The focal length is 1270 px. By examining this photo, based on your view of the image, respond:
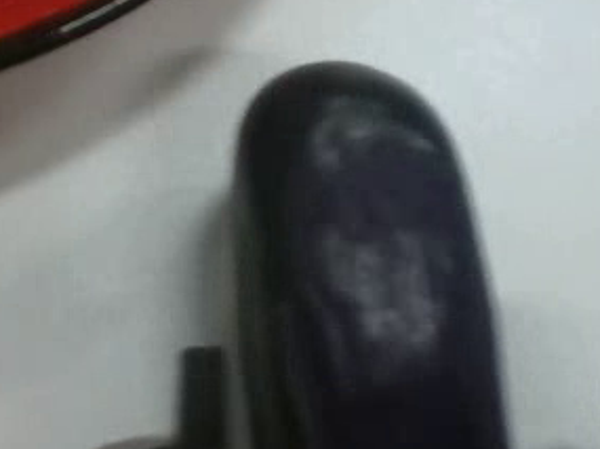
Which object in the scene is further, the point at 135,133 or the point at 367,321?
the point at 135,133

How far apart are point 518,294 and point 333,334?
5.5cm

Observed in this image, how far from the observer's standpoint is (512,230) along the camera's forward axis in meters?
0.238

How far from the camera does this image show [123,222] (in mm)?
231

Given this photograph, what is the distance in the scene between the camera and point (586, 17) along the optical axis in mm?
249

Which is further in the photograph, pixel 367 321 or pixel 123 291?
pixel 123 291

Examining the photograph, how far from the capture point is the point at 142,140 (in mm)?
235

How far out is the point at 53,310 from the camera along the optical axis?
22.5 centimetres

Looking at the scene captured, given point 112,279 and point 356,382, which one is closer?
point 356,382

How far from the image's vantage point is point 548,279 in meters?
0.236

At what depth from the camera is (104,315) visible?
0.226m

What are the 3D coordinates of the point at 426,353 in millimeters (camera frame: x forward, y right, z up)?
(193, 19, -19)

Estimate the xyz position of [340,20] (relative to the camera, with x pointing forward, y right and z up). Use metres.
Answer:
(0.244, 0.008, 0.039)

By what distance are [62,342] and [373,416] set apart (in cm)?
6.4

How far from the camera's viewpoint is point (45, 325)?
22.5 centimetres

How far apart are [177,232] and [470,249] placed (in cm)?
5.7

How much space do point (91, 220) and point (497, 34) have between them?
0.086m

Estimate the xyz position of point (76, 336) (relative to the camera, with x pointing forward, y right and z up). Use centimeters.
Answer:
(22.5, -4.0, -2.0)

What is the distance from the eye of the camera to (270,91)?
0.210 meters
